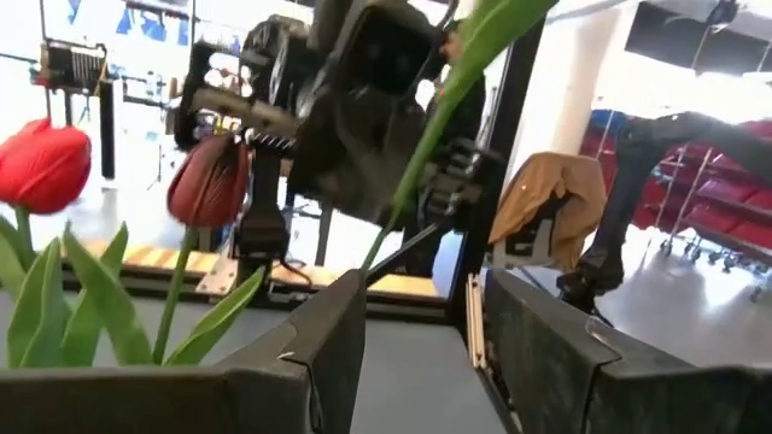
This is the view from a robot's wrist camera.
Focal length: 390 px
> Please find the distance between the red tulip at (46, 151) and the gripper's fingertips.
A. 19 centimetres
B. 11 centimetres
A
> The gripper needs to line up with the green tulip stem at (22, 215); what side-to-side move does that take?
A. left by 18 centimetres
B. right by 18 centimetres
A
> would 10 centimetres of forward travel leave the gripper short of the green tulip stem at (22, 215)
A. Yes
B. No
B
